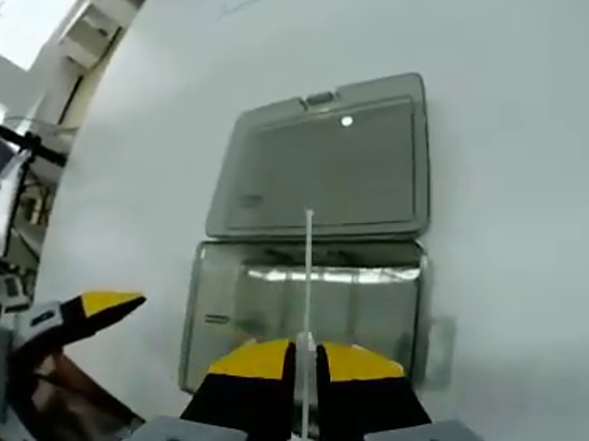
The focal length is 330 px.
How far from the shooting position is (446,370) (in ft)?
0.44

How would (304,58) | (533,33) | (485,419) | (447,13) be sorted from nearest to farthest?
(485,419), (533,33), (447,13), (304,58)

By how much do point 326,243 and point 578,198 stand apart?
0.17 meters

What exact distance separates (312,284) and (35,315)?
226mm

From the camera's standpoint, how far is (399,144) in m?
0.20

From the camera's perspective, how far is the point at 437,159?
21.1 cm

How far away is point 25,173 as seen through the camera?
624mm

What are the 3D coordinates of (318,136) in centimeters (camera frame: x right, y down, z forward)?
(1.8, -6.3, 24.0)

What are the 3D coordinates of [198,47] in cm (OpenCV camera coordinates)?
(-15.3, -26.8, 45.0)

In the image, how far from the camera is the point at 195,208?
1.078 ft

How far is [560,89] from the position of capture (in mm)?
167

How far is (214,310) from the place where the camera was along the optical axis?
0.25m

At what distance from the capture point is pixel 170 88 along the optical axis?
1.479 ft

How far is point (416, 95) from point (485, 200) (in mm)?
83

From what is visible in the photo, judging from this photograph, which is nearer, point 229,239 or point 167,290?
point 229,239

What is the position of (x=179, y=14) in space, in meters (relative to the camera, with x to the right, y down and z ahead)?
(-0.246, -0.425, 0.562)

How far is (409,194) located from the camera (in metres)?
0.19

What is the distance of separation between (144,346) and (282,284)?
7.64 inches

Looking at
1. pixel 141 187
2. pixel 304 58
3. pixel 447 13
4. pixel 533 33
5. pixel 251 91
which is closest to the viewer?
pixel 533 33

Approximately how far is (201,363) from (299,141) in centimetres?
18.7

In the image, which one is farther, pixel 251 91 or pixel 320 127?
pixel 251 91

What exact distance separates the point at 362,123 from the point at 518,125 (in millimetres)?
114

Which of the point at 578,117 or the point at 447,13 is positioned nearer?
the point at 578,117
